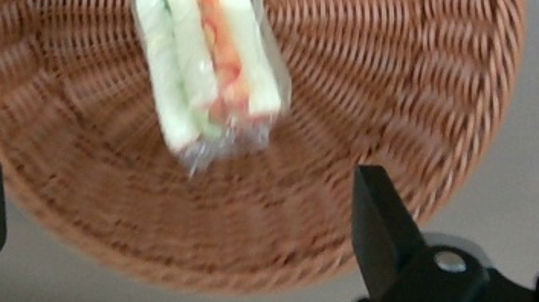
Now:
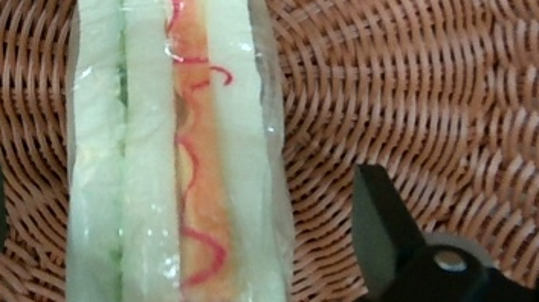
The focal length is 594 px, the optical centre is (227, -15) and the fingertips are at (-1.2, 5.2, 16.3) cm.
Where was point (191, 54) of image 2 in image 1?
out of view
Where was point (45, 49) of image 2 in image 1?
[108, 13]
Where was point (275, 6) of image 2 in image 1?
out of view
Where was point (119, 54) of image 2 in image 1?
out of view
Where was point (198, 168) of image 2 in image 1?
[217, 33]
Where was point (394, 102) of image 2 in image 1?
[352, 1]
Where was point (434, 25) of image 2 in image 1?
out of view
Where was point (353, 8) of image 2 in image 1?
out of view
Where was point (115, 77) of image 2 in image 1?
out of view
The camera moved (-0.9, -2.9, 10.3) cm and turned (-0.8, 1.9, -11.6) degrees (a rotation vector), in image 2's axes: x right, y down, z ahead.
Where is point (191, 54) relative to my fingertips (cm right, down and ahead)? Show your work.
In image 1: out of view, so can't triangulate
Depth by eye ≈ 14.9 cm
Right of the camera = (x - centre x) · depth / focal length = (191 - 227) · 14.9 / 594 = -0.9 cm
Down from the camera = (y - centre y) · depth / focal length = (54 - (-15)) · 14.9 / 594 = 1.7 cm
From the fingertips = (right, down, depth) - fingertips = (-0.9, 1.7, 14.9) - (-1.2, 5.2, 16.3) = (0.3, -3.5, -1.4) cm
Is that point where the fingertips would close? no
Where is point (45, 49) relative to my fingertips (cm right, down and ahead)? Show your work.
In image 1: (108, 13)
Lens distortion: small
Without the rotation = (108, 13) rotated by (0.8, -1.9, 11.6) degrees = (85, -22)
Shift in y = -22 - 49 = -71 px
Pixels from centre = -22 - (-15) = -7 px
Depth = (focal length · move down - pixels from centre · move ahead) / shift = (594 · (-2.9) - (-7) · 10.3) / (-71) = (-1722.6 - (-72.1)) / (-71) = -1650.5 / (-71) = 23.2 cm
Right of the camera = (x - centre x) · depth / focal length = (45 - 227) · 23.2 / 594 = -7.1 cm
Down from the camera = (y - centre y) · depth / focal length = (49 - (-15)) · 23.2 / 594 = 2.5 cm
From the fingertips = (right, down, depth) - fingertips = (-7.1, 2.5, 23.2) - (-1.2, 5.2, 16.3) = (-5.9, -2.7, 6.9) cm
Is that point where the fingertips would close? no
